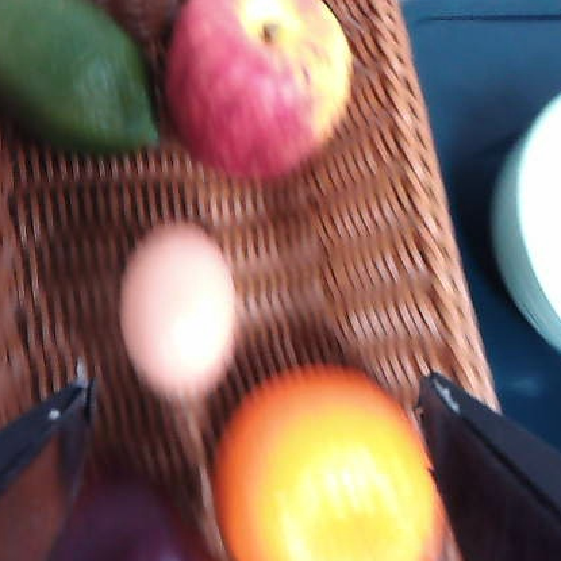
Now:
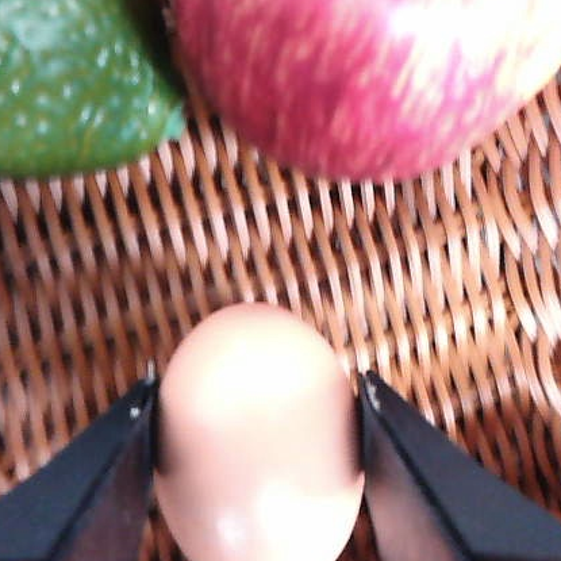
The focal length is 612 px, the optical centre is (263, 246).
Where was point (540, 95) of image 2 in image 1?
[333, 156]
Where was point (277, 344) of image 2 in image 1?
[194, 240]
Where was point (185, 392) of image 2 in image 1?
[145, 257]
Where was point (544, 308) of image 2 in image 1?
[338, 274]
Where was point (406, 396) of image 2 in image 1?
[261, 323]
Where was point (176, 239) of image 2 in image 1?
[137, 214]
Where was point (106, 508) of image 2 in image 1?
on the gripper
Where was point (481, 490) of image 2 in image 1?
on the gripper
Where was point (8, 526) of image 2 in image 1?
on the gripper
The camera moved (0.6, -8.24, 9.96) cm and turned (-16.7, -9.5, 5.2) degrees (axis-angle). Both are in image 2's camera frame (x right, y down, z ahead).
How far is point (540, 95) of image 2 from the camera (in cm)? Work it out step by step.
In image 1: (333, 156)
Lens distortion: small
Corrected for the turn = (333, 156) rotated by (16.7, 9.5, -5.2) degrees = (433, -59)
Shift in y = -59 − 95 = -154 px
Pixels from centre = -59 − 246 = -305 px
Depth = (focal length × move down − pixels from centre × move ahead) ÷ shift = (612 × (-8.24) − (-305) × 9.96) ÷ (-154) = (-5042.88 − (-3037.8)) ÷ (-154) = -2005.08 ÷ (-154) = 13.0 cm
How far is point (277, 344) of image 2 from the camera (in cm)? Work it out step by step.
In image 1: (194, 240)
Lens distortion: small
Corrected for the turn = (194, 240) rotated by (16.7, 9.5, -5.2) degrees = (287, 58)
Shift in y = 58 − 344 = -286 px
Pixels from centre = 58 − 246 = -188 px
Depth = (focal length × move down − pixels from centre × move ahead) ÷ shift = (612 × (-8.24) − (-188) × 9.96) ÷ (-286) = (-5042.88 − (-1872.48)) ÷ (-286) = -3170.4 ÷ (-286) = 11.1 cm
